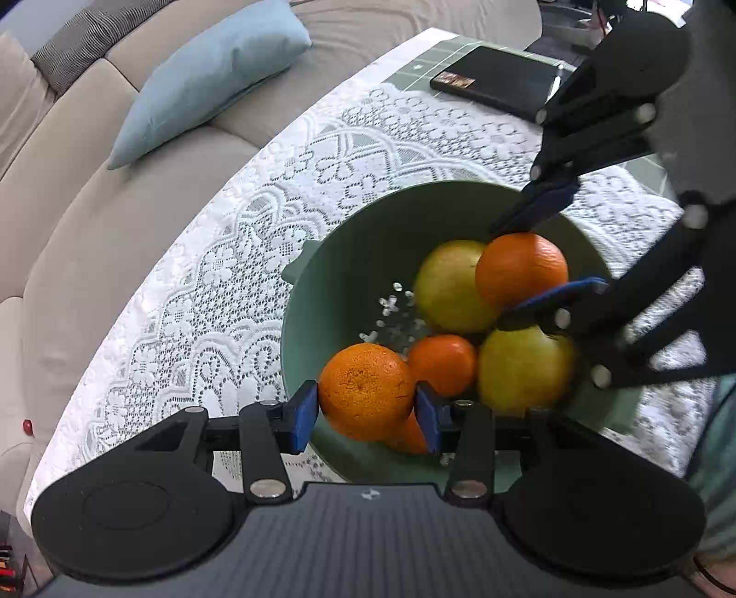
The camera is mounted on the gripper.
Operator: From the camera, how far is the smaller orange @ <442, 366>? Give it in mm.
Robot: Approximately 208 millimetres.
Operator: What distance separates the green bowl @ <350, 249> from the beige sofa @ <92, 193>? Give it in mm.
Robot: Approximately 776 millimetres.
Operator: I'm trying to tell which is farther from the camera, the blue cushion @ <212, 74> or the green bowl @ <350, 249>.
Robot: The blue cushion.
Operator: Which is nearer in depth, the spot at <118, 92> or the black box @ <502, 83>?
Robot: The black box @ <502, 83>.
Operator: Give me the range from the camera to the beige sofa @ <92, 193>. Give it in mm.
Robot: Approximately 589 millimetres.
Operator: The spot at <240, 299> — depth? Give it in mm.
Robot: Approximately 333 millimetres.
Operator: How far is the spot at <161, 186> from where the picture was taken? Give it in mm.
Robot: Approximately 485 millimetres.
